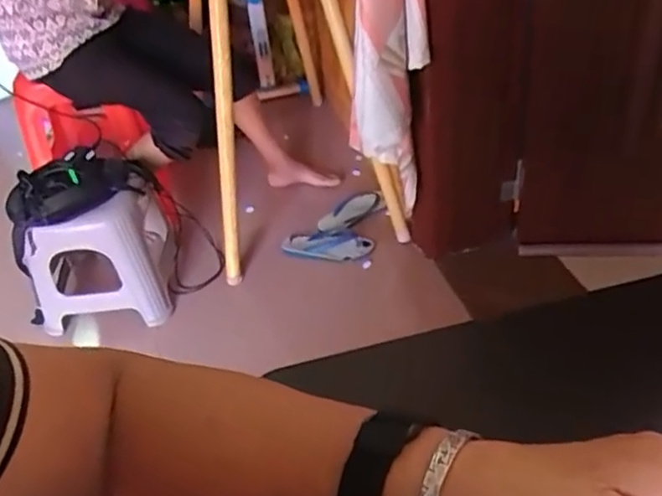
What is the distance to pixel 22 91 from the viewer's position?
5.236 ft

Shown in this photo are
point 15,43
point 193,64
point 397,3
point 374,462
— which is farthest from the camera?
point 193,64

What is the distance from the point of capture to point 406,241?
69.43 inches

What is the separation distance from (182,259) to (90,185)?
0.352 m

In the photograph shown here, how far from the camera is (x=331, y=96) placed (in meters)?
2.418

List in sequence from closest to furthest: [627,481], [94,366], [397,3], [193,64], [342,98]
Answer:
[627,481] < [94,366] < [397,3] < [193,64] < [342,98]

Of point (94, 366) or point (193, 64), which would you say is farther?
point (193, 64)

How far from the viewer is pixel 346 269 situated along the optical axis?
5.585ft

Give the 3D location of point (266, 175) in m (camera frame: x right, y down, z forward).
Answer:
(-0.196, -0.222, 1.984)

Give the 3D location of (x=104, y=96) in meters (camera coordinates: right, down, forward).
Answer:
(-0.565, -0.377, 1.618)

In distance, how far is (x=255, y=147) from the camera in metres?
1.970

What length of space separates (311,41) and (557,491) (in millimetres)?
2211

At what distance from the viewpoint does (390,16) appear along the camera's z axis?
1.221 m

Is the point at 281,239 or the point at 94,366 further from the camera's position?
the point at 281,239

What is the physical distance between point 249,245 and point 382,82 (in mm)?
812

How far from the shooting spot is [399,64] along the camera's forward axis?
4.215ft

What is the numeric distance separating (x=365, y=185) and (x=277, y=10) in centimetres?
91.1

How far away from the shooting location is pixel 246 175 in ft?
6.541

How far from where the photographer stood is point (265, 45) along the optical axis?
7.649ft

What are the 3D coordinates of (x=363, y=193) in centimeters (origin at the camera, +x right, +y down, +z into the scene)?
(9.6, -16.3, 192.9)

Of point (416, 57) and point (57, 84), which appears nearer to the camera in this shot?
point (416, 57)

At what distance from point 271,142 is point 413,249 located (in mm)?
574

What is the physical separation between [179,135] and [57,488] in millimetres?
1376
